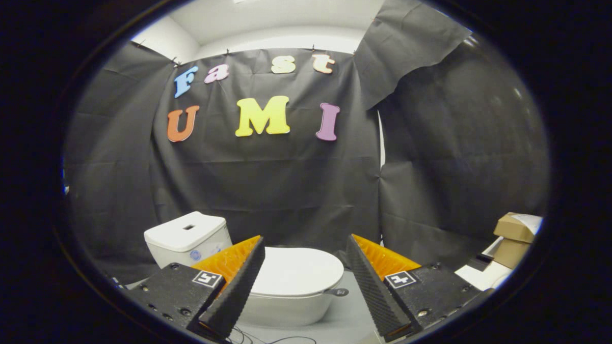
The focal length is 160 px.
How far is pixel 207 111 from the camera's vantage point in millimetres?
909

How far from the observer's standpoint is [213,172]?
0.953m

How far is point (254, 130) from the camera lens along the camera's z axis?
0.958 metres

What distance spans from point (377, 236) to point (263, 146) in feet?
3.324

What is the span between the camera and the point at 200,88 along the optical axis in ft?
2.894

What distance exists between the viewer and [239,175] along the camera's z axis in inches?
38.36

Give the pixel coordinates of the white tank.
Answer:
(186,238)

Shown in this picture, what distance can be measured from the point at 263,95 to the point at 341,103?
526mm

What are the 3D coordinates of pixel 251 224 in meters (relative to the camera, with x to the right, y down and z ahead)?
(-0.371, 0.403, 1.017)

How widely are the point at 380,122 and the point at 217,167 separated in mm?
1148

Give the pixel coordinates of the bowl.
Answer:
[284,309]

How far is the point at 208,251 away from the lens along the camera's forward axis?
1.416 feet

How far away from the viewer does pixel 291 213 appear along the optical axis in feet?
3.414

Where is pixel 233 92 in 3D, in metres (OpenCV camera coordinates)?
(-0.507, -0.631, 0.929)

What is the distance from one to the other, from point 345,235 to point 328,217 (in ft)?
0.715

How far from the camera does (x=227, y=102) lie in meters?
0.922
